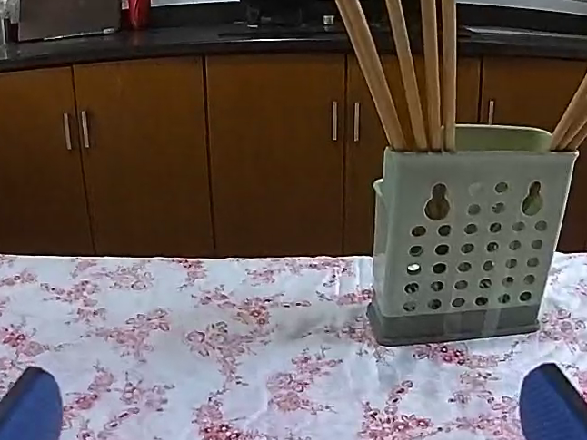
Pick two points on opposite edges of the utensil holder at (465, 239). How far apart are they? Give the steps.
Real size ~ 15.2 cm
Edges: (468, 337), (477, 125)
Size in the image = sqrt((477 - 468)**2 + (337 - 125)**2) = 212 px
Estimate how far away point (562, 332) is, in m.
0.38
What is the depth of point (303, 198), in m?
1.55
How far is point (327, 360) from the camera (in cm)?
36.6
